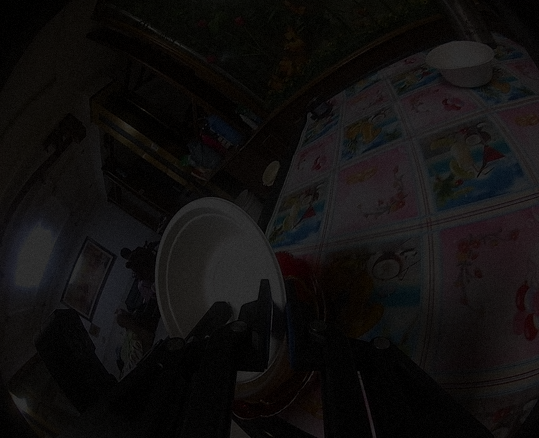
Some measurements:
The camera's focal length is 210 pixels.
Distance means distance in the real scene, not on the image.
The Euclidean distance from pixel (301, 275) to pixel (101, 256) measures 210.0 inches.
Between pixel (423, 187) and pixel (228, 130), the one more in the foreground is pixel (423, 187).
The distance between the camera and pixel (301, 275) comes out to 8.3 inches.
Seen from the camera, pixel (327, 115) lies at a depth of 20.0 inches.
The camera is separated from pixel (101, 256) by 140.4 inches.
